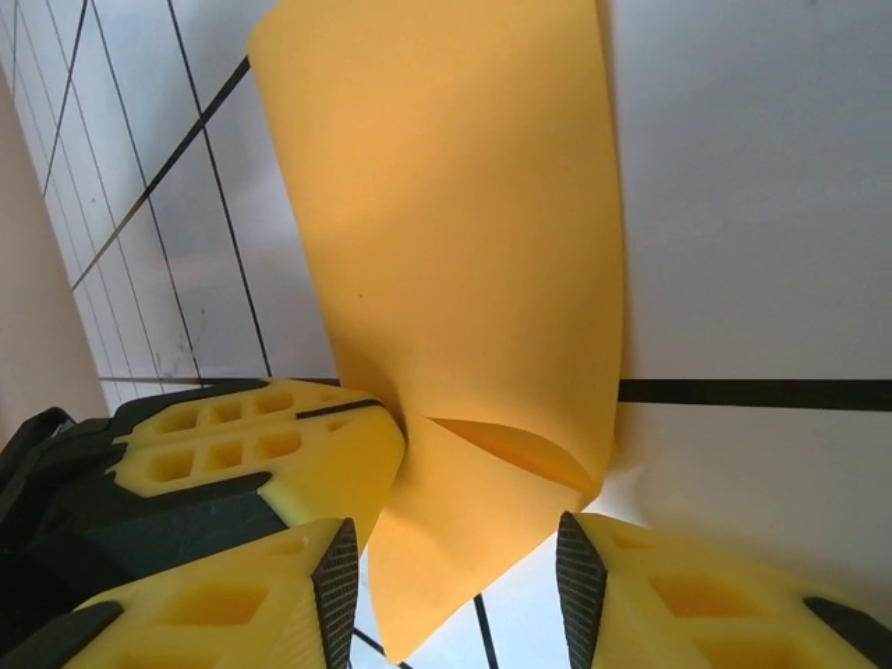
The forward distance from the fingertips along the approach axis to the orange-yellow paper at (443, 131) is 0.046 metres.
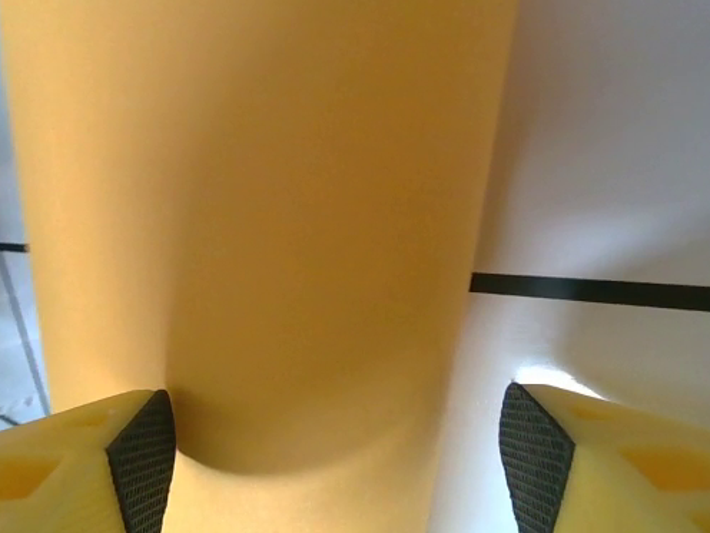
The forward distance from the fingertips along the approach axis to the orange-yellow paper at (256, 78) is 0.010 metres.
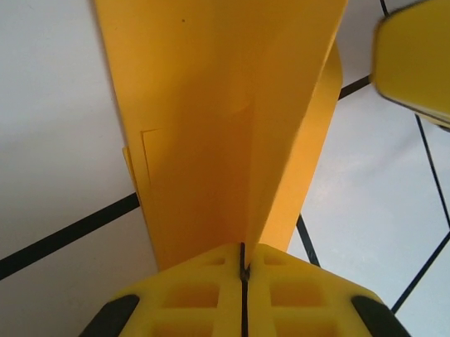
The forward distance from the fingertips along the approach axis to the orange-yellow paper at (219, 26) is 0.042 metres.
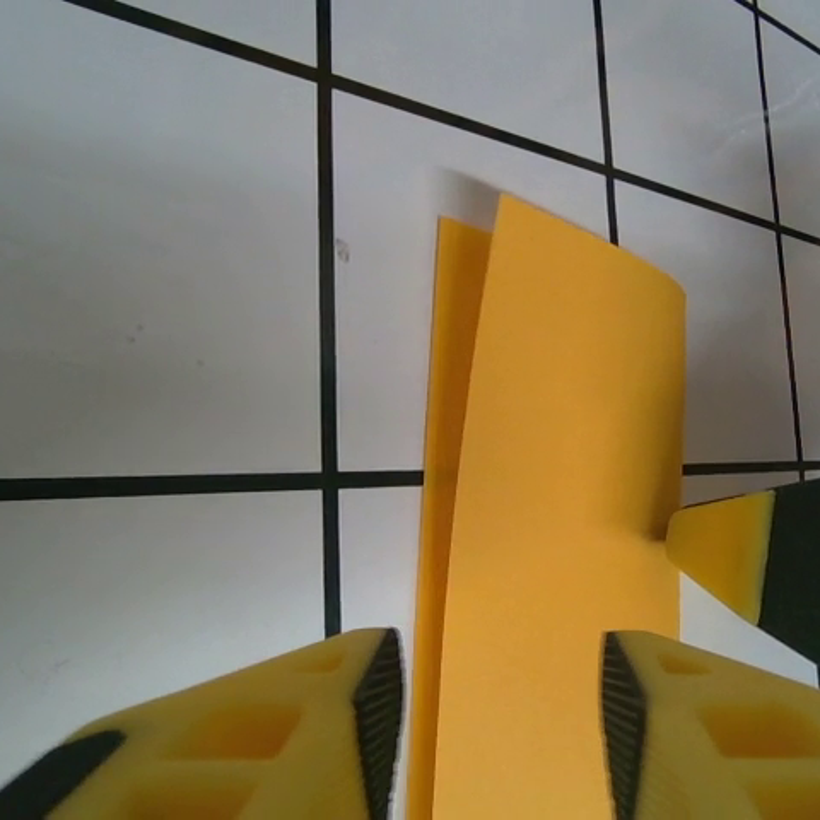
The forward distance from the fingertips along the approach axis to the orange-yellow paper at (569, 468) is 0.103 metres.
